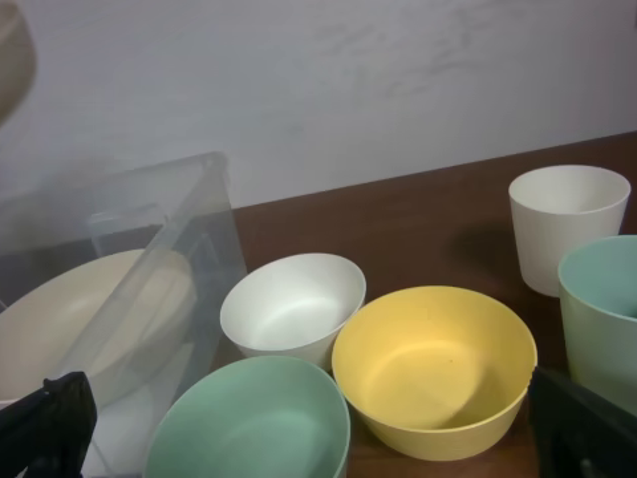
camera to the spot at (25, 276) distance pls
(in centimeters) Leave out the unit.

46.9

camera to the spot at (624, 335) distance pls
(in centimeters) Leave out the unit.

21.2

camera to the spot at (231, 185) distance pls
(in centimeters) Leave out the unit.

63.3

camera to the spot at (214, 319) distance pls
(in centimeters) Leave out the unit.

39.0

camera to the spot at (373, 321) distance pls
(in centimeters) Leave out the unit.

31.3

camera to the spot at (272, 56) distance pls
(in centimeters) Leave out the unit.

54.1

